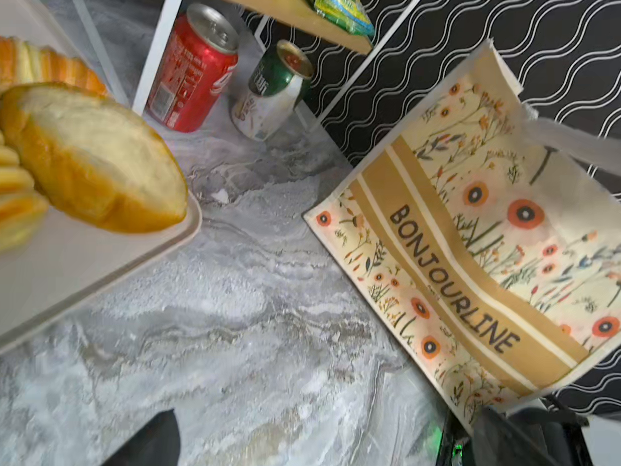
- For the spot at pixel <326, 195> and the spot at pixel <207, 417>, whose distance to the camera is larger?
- The spot at pixel <326, 195>.
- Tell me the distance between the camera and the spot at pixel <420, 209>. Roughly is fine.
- ~41 centimetres.
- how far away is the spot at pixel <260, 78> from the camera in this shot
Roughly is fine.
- ~41 centimetres.
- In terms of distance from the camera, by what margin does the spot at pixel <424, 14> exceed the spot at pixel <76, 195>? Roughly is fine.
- ~25 centimetres.
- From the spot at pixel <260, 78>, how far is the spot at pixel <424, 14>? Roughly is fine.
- ~30 centimetres.
